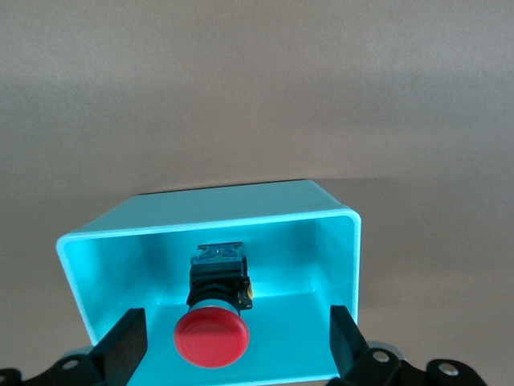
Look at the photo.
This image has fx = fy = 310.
Q1. Which sideways move, left or right, gets the gripper away from the red button at (212, 338)?
A1. right

Q2. Which direction should the gripper move sideways to give the cyan bin at (346, 242) a wide berth?
A2. left

Q3. Should the red button at (212, 338) go down or up in the frame in order to reach the cyan bin at (346, 242)?
A3. up

